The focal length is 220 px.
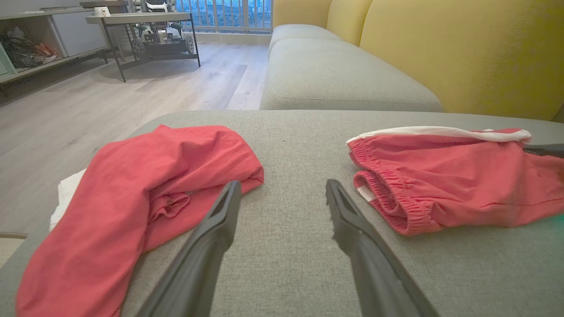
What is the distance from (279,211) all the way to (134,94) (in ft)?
5.385

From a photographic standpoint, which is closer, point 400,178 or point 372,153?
point 400,178

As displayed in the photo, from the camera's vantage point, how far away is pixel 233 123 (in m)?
0.386

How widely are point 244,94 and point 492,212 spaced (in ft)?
4.730

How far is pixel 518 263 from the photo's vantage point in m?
0.181

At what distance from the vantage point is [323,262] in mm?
183

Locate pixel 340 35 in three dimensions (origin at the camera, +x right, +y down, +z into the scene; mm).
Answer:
(467, -916, 1679)

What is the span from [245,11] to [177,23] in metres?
1.069

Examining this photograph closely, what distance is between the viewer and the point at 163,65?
2021mm

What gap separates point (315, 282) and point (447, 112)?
0.704 meters

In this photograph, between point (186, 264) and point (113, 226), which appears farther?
point (113, 226)

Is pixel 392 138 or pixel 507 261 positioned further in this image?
pixel 392 138

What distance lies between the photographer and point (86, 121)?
3.775 ft

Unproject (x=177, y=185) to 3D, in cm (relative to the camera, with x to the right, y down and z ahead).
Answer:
(-9.8, 3.1, 20.3)

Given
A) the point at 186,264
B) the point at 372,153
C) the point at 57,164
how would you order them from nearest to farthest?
1. the point at 186,264
2. the point at 372,153
3. the point at 57,164

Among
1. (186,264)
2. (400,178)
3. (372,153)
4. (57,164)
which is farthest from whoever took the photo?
(57,164)

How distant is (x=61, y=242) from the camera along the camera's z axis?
16.3 centimetres

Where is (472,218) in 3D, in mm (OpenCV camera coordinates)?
(170, 59, 185)

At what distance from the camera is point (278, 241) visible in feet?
0.649

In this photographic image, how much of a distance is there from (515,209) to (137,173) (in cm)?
36.9

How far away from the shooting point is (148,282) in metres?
0.169

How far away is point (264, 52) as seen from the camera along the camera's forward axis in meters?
2.556

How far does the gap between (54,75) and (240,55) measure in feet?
5.564
